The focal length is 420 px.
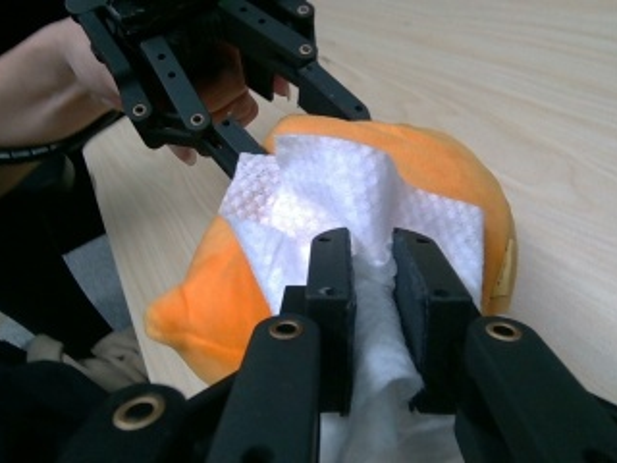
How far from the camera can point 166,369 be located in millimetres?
239

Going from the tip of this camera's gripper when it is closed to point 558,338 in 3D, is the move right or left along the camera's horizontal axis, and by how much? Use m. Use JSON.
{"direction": "right", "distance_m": 0.089}

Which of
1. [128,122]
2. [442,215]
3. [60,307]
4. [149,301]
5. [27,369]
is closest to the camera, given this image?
[442,215]

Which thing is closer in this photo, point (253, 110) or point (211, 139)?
point (211, 139)

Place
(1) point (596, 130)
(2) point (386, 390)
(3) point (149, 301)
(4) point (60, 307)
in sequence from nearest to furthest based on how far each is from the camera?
(2) point (386, 390), (1) point (596, 130), (3) point (149, 301), (4) point (60, 307)

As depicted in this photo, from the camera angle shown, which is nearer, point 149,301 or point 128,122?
point 149,301

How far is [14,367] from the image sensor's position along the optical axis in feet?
1.071

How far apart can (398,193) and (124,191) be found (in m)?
0.346

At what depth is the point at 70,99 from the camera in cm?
26.7

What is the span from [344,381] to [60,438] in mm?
288

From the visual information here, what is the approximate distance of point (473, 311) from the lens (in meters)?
0.072

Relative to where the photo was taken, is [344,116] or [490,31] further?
[490,31]

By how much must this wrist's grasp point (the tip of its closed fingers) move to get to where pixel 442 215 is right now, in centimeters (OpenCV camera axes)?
(2.7, -1.2, 1.4)

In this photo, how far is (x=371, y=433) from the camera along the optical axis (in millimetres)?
75

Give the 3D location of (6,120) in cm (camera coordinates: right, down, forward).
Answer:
(-19.0, -7.0, 27.1)

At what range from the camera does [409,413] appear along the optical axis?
0.250 ft

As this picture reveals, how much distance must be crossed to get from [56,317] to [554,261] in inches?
18.79

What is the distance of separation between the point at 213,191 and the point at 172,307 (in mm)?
234

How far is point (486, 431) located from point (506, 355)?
0.012m

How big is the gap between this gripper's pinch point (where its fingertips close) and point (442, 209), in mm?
34

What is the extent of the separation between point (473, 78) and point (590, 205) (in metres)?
0.149

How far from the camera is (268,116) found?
39.1cm

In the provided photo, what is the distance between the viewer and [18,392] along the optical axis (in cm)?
30.5

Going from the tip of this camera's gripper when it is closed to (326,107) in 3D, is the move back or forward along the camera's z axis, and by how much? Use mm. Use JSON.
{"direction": "forward", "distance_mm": 65}

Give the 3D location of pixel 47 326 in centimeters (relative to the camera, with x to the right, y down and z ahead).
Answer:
(-28.0, 10.2, 46.0)

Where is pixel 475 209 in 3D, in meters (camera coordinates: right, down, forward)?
(0.051, -0.007, 0.125)

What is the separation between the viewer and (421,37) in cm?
37.9
